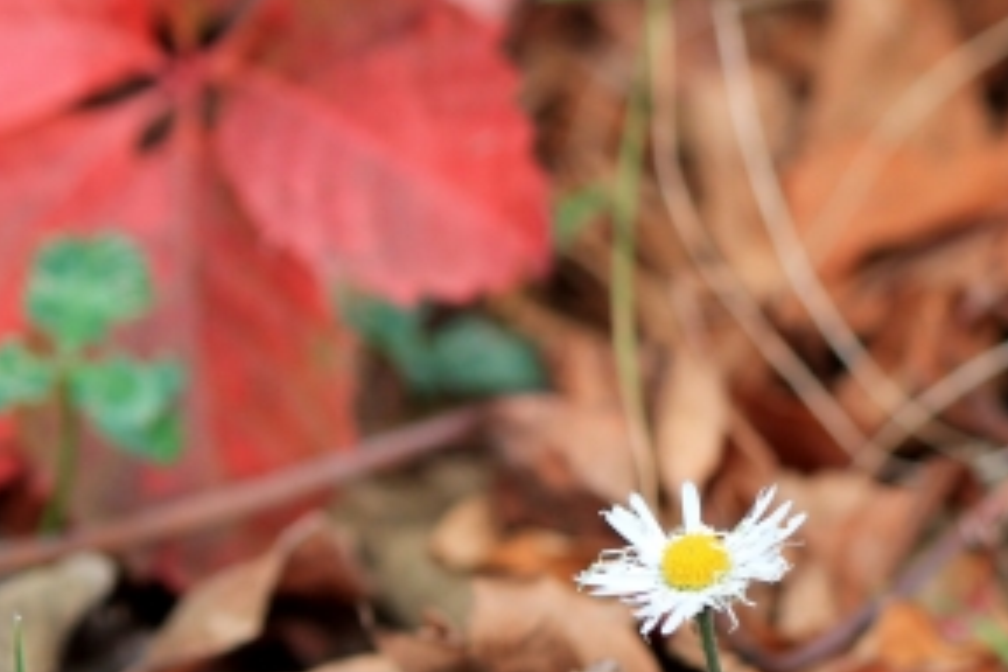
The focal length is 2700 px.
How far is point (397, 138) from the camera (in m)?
0.292
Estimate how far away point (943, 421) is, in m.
0.308
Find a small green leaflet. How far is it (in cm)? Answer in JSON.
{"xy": [446, 351], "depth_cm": 31.2}
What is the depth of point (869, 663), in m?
0.262
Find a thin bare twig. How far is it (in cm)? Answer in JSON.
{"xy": [176, 512], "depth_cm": 28.8}
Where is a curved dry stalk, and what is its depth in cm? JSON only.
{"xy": [712, 257], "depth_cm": 32.8}
